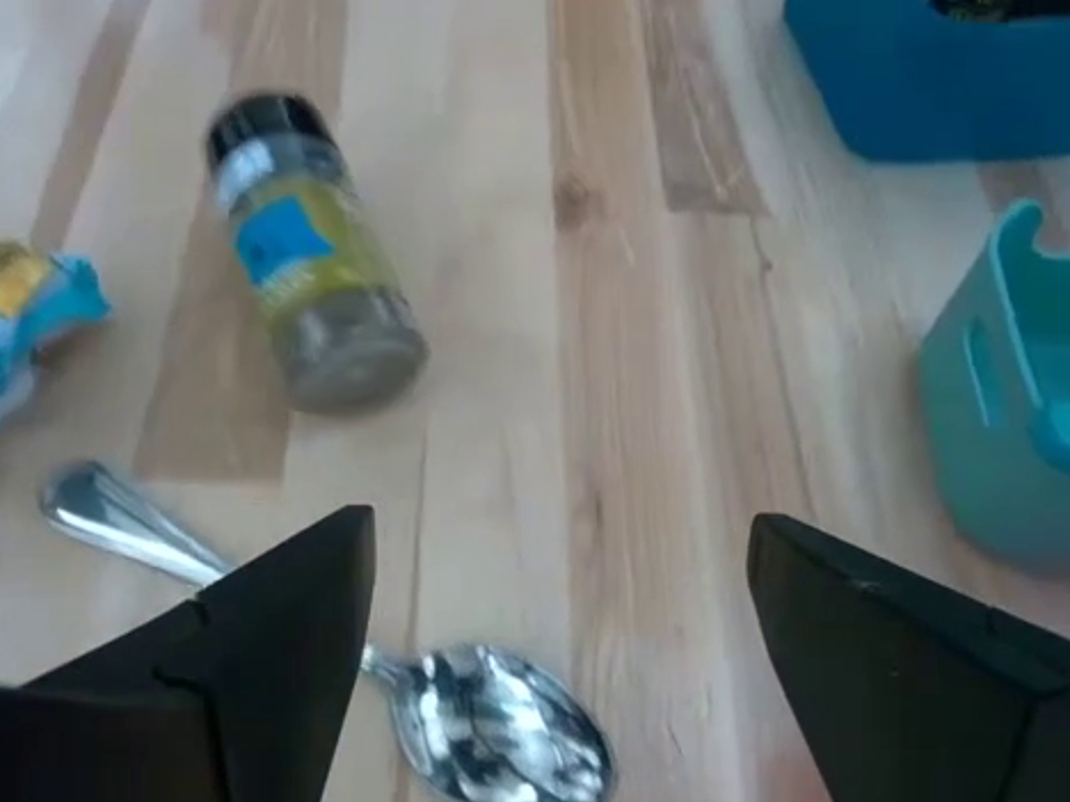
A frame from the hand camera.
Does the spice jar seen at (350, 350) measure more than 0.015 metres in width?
Yes.
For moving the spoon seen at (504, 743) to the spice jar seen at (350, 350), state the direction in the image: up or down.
up
